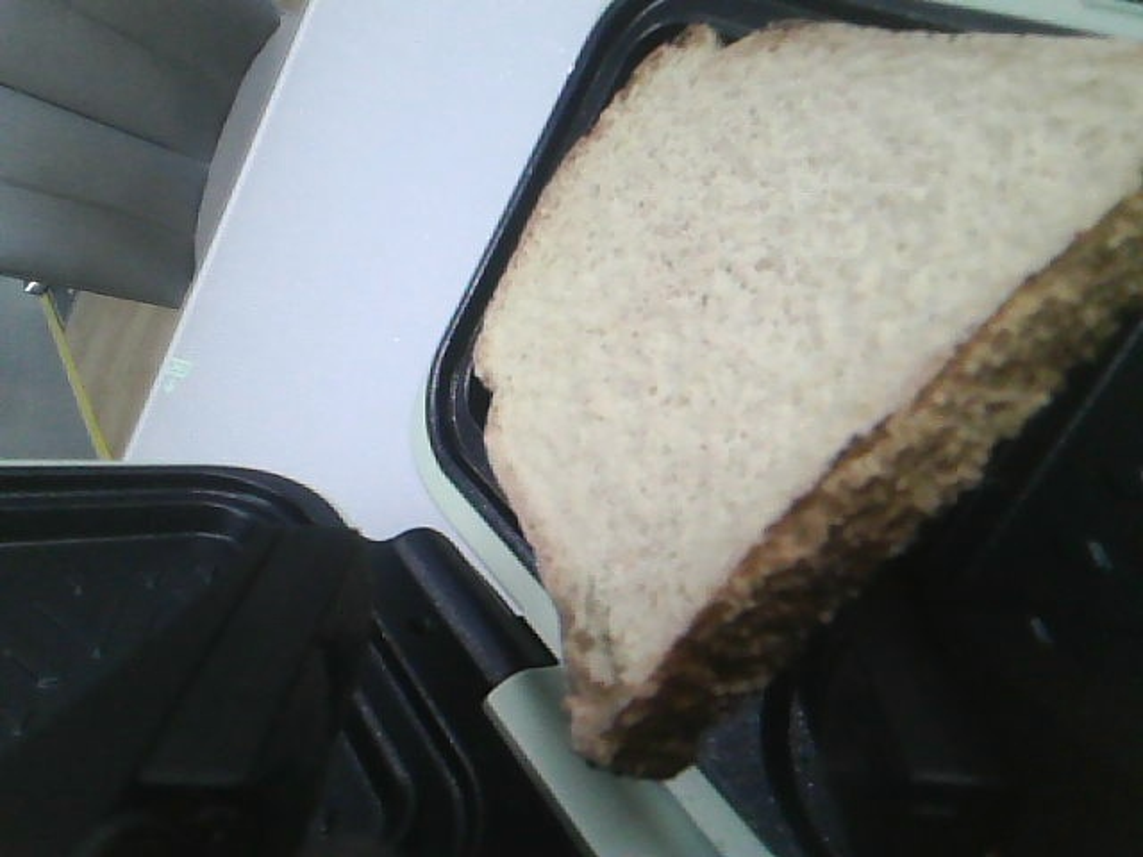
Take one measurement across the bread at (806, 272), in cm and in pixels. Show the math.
Real span: about 11.3 cm
Endpoints: (538, 560), (1029, 36)
Span in the image = sqrt((1029 - 538)^2 + (560 - 36)^2) = 718 px
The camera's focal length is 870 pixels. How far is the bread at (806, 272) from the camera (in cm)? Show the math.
Depth = focal length * real span / span in the image = 870 * 11.3 / 718 = 13.7 cm
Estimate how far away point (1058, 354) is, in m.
0.10
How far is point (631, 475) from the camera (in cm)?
14.9
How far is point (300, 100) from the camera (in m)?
0.47
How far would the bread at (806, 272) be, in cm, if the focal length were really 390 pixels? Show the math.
Depth = focal length * real span / span in the image = 390 * 11.3 / 718 = 6.1 cm
